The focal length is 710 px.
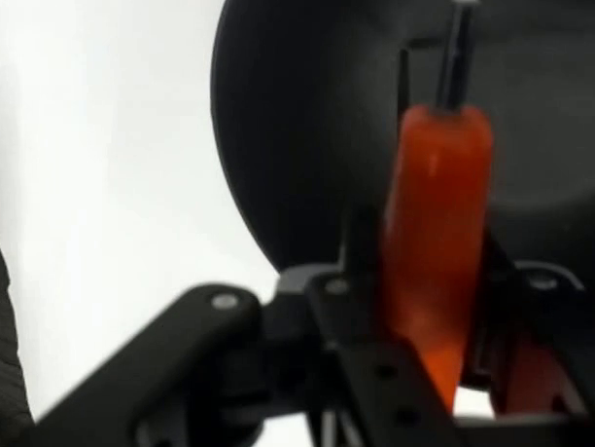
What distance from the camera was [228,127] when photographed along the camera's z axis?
244 millimetres

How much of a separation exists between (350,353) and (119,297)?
323 mm

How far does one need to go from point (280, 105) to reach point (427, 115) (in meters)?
0.121

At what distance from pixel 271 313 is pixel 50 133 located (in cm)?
29.2

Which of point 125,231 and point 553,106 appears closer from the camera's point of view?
point 553,106

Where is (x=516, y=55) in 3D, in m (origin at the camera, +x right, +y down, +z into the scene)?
(0.075, -0.057, 0.244)

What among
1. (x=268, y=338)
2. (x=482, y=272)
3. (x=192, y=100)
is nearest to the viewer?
(x=268, y=338)

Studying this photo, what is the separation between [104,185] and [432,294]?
272 mm

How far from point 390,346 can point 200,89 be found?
23.9cm

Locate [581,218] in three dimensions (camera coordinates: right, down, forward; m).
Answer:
(0.099, -0.002, 0.248)

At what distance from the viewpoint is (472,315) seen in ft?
0.474

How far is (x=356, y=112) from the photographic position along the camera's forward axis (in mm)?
270

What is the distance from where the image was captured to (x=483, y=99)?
25.5cm

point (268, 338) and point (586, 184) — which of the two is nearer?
point (268, 338)

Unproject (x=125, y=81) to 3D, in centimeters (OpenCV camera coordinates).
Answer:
(-8.1, -6.7, 34.1)

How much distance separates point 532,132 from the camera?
25.1 cm

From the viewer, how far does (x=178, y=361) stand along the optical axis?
107 millimetres

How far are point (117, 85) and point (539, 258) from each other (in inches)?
8.27

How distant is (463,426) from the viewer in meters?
0.091

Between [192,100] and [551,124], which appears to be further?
[192,100]

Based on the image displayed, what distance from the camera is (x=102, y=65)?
0.345 meters

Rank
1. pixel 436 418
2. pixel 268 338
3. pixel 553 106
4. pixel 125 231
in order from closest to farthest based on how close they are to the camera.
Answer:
pixel 436 418 < pixel 268 338 < pixel 553 106 < pixel 125 231

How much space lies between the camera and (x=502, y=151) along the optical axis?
259 millimetres
